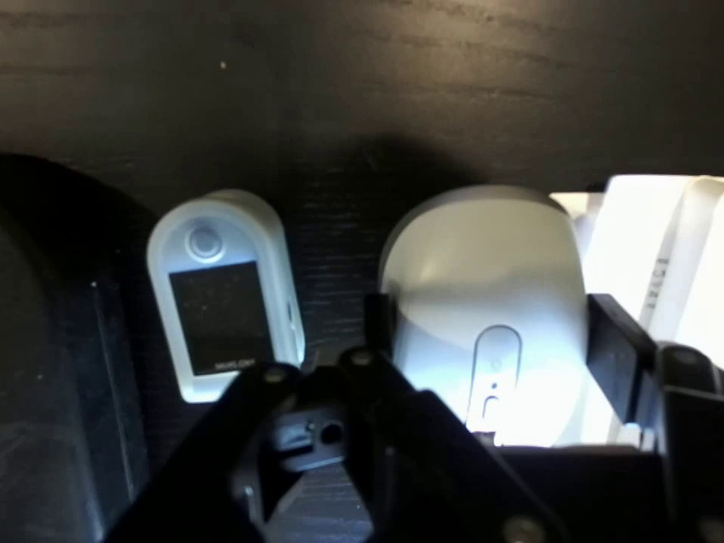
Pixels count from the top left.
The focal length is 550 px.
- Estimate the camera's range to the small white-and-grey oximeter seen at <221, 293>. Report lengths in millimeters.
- 159 mm
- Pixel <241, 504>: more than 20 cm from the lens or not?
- No
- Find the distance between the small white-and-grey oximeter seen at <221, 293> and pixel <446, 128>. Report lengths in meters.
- 0.088 m
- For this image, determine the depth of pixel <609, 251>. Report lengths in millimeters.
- 188 mm
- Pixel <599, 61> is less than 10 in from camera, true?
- Yes
